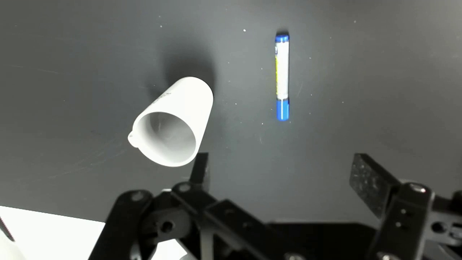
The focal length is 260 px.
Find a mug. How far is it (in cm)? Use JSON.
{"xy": [195, 102], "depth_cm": 35.2}
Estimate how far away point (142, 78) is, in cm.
43.3
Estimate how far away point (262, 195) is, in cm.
53.9
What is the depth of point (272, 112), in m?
0.43
